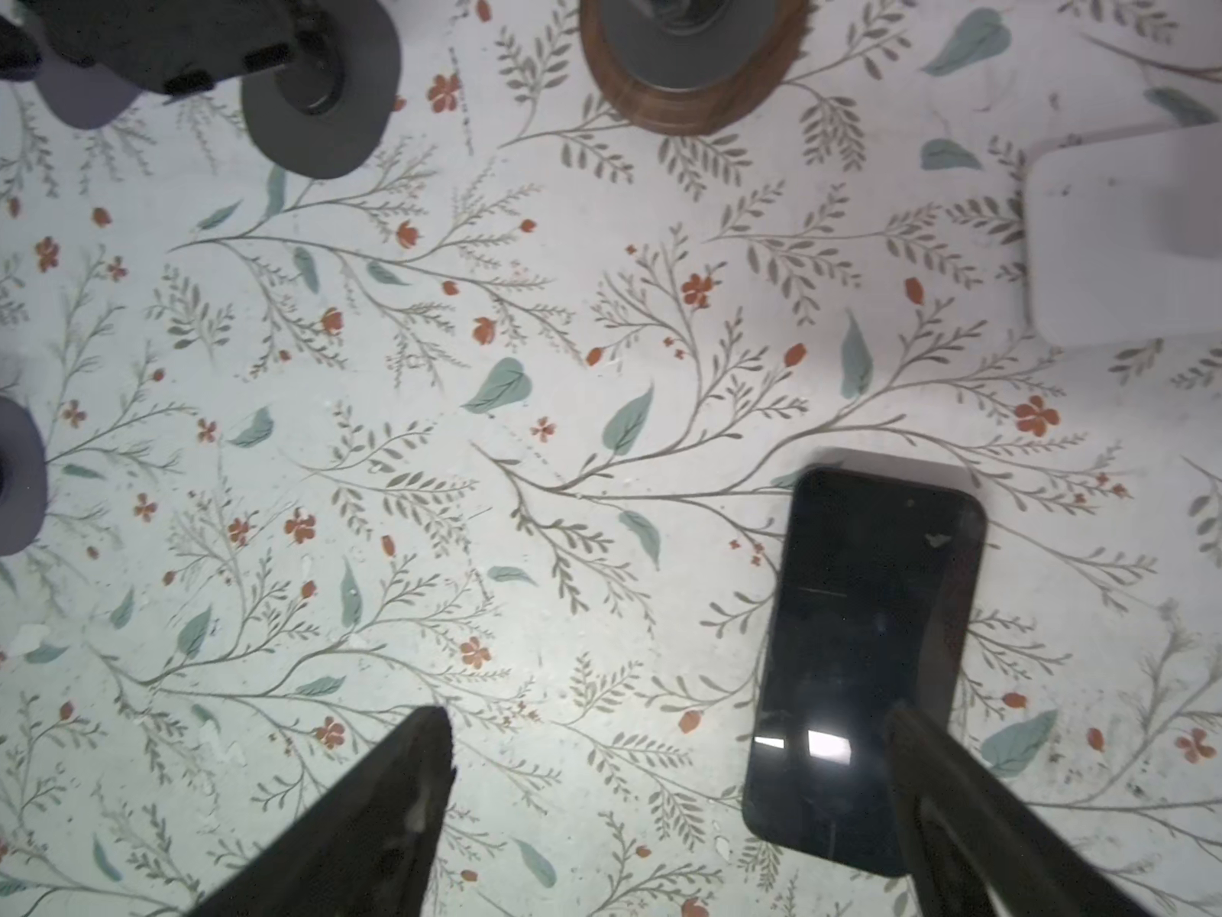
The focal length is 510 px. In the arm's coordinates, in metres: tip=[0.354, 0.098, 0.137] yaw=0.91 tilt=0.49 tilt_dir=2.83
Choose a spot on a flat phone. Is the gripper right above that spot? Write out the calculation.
Flat phone: at (868, 659)
Going straight down, the gripper lands at: (717, 571)
Offset right in the picture ≈ 0.058 m
Offset up in the picture ≈ -0.028 m
Picture right, in the arm's axes = (cos(yaw), sin(yaw)) = (cos(0.91), sin(0.91)) = (0.614, 0.790)
Picture up, in the arm's axes = (-sin(yaw), cos(yaw)) = (-0.790, 0.614)
Move = offset right · picture right + offset up · picture up = 0.058 · (0.614, 0.790) + (-0.028) · (-0.790, 0.614) = (0.058, 0.029) m
Target = tip + move = (0.354, 0.098) + (0.058, 0.029) = (0.412, 0.127) m
Length of the move = √(0.058² + 0.029²) = 0.065 m
Lined up (within 0.02 m)? 0.065 ≥ 0.02, so no
